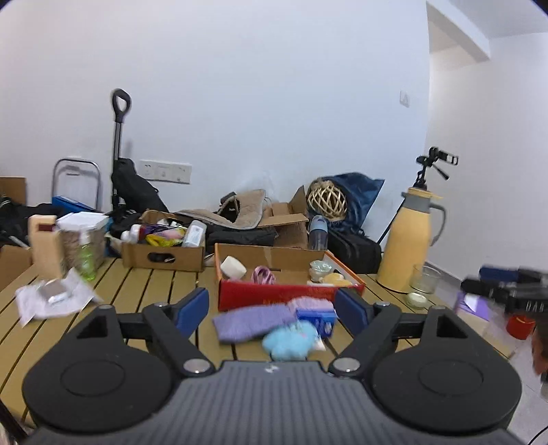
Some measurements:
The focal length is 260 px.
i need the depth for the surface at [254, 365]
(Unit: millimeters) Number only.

60

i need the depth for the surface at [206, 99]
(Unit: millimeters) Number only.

1057

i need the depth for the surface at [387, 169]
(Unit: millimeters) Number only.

1389

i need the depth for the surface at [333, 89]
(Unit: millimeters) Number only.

1188

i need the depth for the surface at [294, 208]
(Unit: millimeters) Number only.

1094

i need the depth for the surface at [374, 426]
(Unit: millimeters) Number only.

37

